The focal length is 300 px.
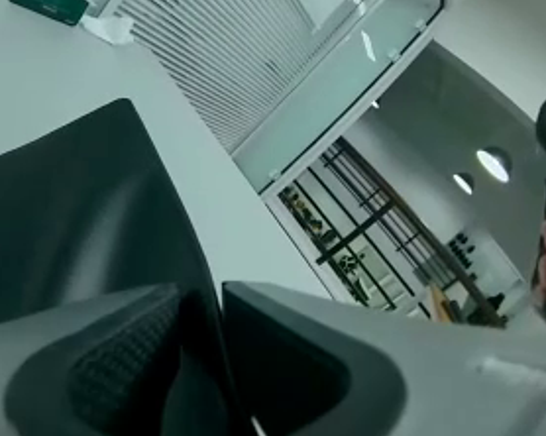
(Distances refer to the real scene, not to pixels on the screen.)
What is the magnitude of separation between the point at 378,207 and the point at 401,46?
1.240 metres

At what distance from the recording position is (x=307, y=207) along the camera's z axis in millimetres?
2698

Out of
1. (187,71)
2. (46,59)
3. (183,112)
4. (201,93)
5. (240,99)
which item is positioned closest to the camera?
(46,59)

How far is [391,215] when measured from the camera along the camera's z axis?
2474 mm

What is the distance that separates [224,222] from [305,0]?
1.037m

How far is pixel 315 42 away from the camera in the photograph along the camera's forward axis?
1.246 metres

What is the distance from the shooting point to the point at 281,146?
201.0 cm

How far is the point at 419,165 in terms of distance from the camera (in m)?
4.473

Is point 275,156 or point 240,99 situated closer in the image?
point 240,99

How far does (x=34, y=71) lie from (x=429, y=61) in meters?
4.745

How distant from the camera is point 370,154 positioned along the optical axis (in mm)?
4662

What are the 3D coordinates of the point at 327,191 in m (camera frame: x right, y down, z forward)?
(0.469, -0.220, 2.652)

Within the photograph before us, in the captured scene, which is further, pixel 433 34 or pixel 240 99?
pixel 433 34

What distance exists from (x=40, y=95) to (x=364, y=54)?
6.168ft

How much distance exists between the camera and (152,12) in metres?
0.657

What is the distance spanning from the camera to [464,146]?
13.733 ft

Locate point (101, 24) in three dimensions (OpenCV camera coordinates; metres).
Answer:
(-0.379, -0.433, 0.496)

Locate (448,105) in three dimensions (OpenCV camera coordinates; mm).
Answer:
(2624, -1460, 4026)

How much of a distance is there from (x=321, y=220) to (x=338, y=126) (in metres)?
0.829

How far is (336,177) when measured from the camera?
8.594 ft

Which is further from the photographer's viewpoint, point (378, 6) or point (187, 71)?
point (378, 6)

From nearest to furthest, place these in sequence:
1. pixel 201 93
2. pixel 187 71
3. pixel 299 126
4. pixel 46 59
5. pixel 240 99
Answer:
1. pixel 46 59
2. pixel 187 71
3. pixel 201 93
4. pixel 240 99
5. pixel 299 126

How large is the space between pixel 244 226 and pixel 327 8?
1138mm
